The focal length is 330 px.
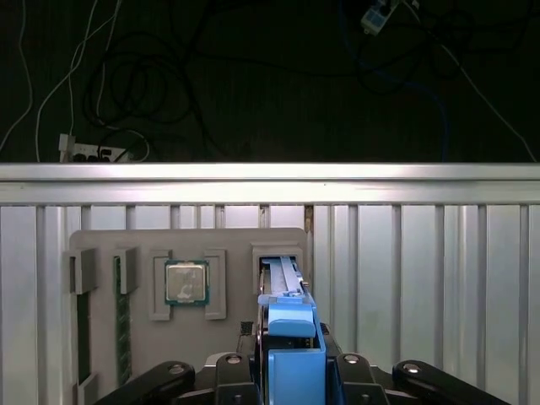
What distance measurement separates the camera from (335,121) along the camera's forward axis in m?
1.130

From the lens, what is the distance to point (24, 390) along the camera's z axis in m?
0.294

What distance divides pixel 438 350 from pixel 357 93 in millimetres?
986

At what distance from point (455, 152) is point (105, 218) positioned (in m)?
1.176

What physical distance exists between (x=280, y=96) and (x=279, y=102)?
0.066ft

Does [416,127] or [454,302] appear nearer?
[454,302]

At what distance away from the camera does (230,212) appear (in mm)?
298

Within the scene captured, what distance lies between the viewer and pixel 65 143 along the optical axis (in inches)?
42.83

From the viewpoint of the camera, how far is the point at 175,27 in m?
1.112

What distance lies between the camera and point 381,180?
11.87 inches

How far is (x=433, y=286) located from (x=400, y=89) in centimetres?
100.3

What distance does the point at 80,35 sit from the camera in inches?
44.03

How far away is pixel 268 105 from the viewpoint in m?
1.122

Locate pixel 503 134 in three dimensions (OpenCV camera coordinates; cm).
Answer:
(81.1, -25.2, 114.8)

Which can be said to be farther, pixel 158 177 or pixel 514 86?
pixel 514 86

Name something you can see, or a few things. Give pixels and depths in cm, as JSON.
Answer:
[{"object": "disk", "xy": [283, 278], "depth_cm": 19.3}, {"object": "processor chip", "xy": [186, 282], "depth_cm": 27.7}, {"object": "grey parts holder", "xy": [229, 245], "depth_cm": 29.0}]

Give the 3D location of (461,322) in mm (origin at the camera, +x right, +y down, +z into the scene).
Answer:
(176, 107, 304)
